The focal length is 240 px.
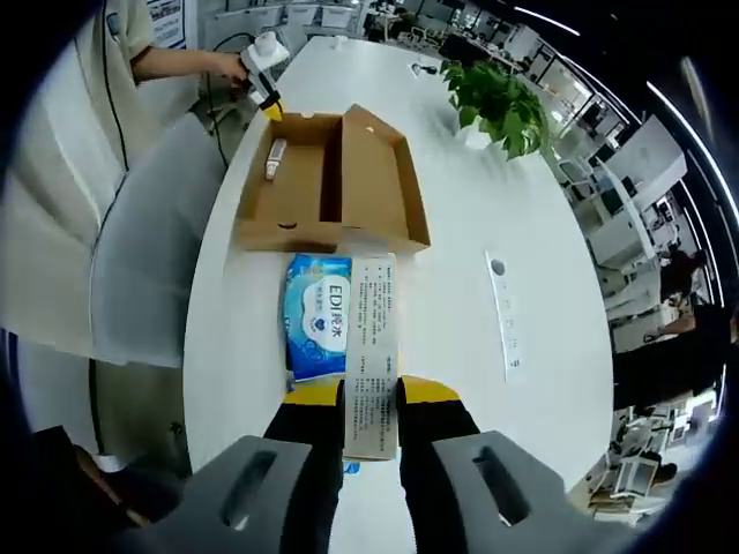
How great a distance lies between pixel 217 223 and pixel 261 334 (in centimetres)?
22.4

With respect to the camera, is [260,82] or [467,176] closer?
[260,82]

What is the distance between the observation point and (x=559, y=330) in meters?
0.467

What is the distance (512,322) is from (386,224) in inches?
12.92

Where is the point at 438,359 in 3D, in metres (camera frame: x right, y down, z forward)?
(0.112, 0.144, 0.376)

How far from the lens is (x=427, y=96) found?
771mm

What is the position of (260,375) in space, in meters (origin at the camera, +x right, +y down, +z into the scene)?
(-0.161, 0.150, 0.306)

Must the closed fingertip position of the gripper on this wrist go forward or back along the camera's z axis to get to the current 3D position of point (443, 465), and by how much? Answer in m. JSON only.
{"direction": "back", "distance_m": 0.080}

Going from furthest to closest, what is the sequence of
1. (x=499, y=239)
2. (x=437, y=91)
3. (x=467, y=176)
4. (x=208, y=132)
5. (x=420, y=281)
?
(x=208, y=132)
(x=437, y=91)
(x=467, y=176)
(x=499, y=239)
(x=420, y=281)

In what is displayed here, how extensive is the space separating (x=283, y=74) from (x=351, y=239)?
822 millimetres

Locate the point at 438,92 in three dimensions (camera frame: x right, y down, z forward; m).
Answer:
(0.295, -0.788, 0.820)

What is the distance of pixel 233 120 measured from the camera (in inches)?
58.06

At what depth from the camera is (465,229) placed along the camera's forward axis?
50.5 cm

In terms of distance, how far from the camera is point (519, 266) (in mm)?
505

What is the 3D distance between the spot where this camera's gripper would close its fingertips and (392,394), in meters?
0.019

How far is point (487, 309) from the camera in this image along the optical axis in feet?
1.432

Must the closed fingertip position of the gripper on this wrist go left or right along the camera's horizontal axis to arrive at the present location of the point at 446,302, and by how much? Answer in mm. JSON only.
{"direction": "right", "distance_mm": 124}

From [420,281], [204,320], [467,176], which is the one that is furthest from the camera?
[467,176]

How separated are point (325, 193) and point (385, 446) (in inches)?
17.25

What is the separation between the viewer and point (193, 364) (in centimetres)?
28.2

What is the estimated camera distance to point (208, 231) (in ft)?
1.209

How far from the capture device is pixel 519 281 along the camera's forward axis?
0.487m

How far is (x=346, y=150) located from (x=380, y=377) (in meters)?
0.398

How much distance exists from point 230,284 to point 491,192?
65.8 cm

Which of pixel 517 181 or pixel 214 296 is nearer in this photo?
pixel 214 296

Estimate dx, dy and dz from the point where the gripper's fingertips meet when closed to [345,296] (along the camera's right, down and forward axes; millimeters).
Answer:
(-47, -22, 221)

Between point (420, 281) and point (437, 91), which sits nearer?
point (420, 281)
